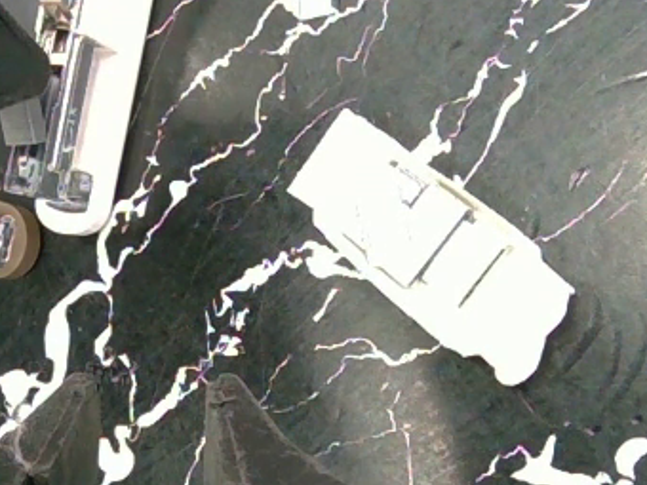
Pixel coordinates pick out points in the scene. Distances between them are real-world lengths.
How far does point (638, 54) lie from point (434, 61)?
5.0 centimetres

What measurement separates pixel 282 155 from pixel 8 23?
0.285 ft

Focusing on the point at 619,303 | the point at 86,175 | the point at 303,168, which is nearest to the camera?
the point at 619,303

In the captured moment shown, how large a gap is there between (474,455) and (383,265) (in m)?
0.054

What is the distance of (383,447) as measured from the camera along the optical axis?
0.228 m

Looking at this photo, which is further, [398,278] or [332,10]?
[332,10]

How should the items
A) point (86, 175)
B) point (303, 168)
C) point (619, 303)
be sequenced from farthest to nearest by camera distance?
point (86, 175), point (303, 168), point (619, 303)

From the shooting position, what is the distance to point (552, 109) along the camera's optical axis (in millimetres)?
221

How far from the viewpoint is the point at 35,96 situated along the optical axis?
0.772 ft

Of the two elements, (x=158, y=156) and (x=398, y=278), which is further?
(x=158, y=156)

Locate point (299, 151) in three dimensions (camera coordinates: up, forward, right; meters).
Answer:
(0.027, 0.249, -0.008)

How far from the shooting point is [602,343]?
0.209 m

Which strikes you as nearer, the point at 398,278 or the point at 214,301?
the point at 398,278

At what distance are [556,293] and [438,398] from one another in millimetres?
41

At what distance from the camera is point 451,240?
22.0 cm

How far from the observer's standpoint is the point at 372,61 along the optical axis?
0.242 metres

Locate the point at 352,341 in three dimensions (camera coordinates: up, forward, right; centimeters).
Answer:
(-2.8, 23.5, 0.7)

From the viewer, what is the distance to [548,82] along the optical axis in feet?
0.728

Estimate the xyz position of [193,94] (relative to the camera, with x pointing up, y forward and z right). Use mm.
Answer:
(48, 266, -43)

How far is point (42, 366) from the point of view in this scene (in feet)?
0.923

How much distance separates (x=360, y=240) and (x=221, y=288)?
52 mm

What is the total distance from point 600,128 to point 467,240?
0.041 meters

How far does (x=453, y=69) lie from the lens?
0.233 meters
